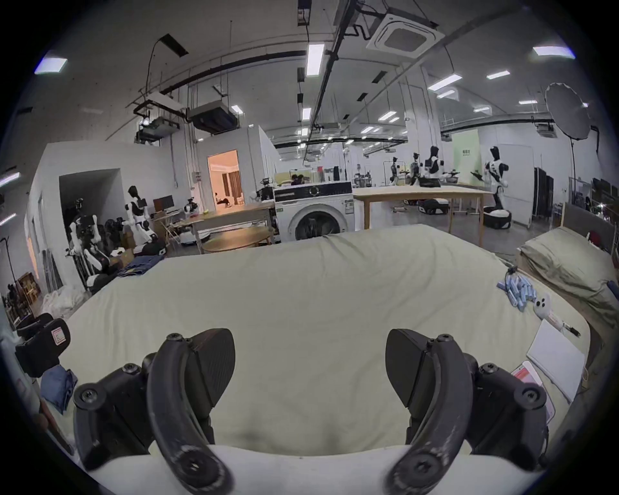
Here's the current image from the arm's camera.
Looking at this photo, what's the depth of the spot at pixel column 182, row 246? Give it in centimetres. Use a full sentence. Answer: The range from the camera to the spot at pixel column 182, row 246 is 344.6cm.
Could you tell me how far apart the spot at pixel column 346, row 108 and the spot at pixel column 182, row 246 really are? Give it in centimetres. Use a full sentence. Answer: The real-world distance between the spot at pixel column 346, row 108 and the spot at pixel column 182, row 246 is approximately 873.1cm.
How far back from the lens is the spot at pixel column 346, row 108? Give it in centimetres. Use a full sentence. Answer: In camera coordinates, the spot at pixel column 346, row 108 has a depth of 697.3cm.
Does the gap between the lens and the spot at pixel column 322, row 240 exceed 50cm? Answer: yes
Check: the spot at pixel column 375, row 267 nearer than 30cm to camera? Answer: no
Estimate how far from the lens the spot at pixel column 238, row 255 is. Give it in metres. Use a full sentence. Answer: The spot at pixel column 238, row 255 lies at roughly 0.879m from the camera.
